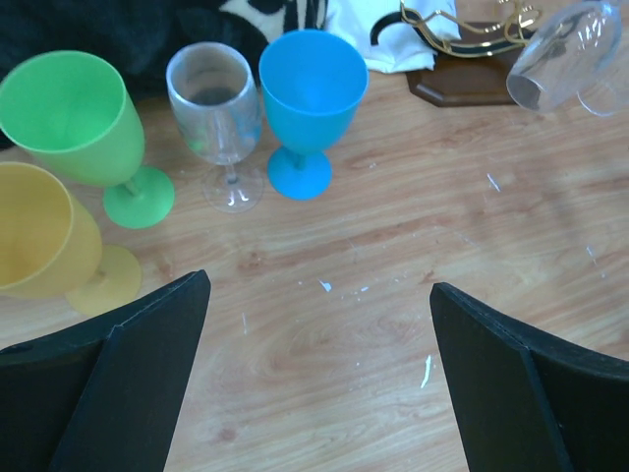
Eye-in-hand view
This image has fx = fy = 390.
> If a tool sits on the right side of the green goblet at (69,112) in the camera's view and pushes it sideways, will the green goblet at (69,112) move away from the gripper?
Yes
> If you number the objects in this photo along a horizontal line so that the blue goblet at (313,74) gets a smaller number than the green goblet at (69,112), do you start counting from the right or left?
Right
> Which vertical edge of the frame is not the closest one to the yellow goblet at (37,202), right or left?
Right
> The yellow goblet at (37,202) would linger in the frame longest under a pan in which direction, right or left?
Left
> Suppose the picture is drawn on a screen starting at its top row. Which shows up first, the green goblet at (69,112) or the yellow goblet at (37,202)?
The green goblet
